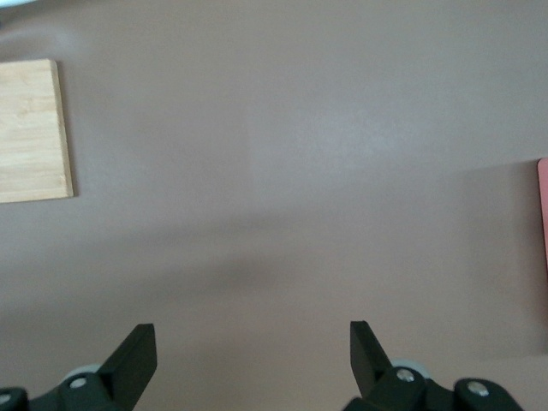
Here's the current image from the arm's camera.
### Report the depth value at pixel column 68, row 44. (Unit: meters) Digits only.
0.569

### Guess how far pixel column 52, row 322 is from the lens. (Unit: meters) Digits only.
0.611

### Pixel column 332, row 251 — depth in meters? Digits only.
0.571

